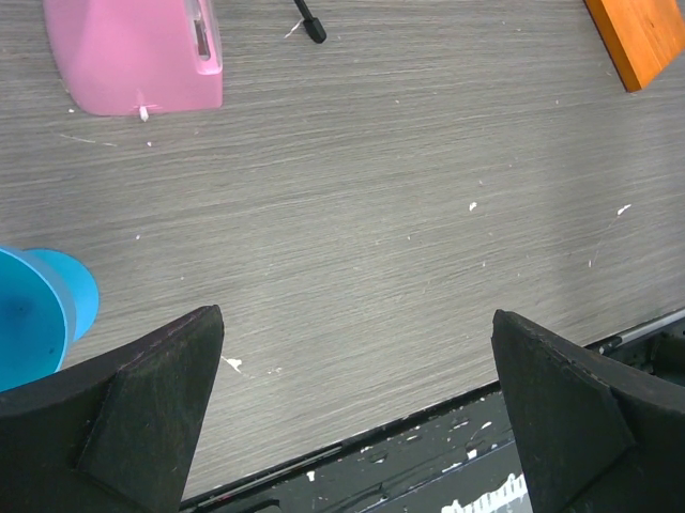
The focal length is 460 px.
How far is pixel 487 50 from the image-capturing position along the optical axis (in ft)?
1.572

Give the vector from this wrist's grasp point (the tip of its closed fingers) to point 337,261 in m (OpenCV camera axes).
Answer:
(-0.008, -0.014, 0.275)

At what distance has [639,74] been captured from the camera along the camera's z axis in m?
0.537

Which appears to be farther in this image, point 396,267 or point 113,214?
point 396,267

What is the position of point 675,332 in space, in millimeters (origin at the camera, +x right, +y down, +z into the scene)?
(443, 102, 589)

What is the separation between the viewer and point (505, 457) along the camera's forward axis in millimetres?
495

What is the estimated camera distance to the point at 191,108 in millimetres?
370

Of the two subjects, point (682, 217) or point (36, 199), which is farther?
point (682, 217)

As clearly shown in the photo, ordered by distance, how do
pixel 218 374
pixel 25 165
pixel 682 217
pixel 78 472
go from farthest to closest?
pixel 682 217 → pixel 218 374 → pixel 25 165 → pixel 78 472

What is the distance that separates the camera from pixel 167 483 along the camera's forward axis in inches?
4.30

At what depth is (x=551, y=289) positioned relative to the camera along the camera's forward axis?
0.520m

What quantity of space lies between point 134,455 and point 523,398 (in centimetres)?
9.1

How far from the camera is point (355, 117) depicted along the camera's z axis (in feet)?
1.402

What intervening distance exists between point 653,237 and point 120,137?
622 mm

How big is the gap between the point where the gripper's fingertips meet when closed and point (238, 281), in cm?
26.0

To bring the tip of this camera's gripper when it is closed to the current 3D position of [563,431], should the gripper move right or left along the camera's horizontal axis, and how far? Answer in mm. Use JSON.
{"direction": "right", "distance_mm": 42}

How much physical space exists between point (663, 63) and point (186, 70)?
0.569 m

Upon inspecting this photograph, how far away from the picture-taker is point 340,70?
421mm

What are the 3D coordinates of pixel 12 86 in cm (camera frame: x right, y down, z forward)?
(-23.1, -12.0, 33.3)

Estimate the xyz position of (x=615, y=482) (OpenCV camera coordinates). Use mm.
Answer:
(46, 38, 74)

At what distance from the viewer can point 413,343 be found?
0.455m

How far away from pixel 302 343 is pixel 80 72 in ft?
0.853

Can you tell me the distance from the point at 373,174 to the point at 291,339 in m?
0.169

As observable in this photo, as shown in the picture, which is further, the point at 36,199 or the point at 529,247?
the point at 529,247

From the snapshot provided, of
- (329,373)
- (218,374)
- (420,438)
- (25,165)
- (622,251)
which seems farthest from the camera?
(622,251)

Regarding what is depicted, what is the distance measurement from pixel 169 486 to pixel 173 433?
0.040 feet

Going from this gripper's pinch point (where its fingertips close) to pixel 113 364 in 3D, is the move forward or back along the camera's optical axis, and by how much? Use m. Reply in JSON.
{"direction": "back", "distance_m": 0.054}
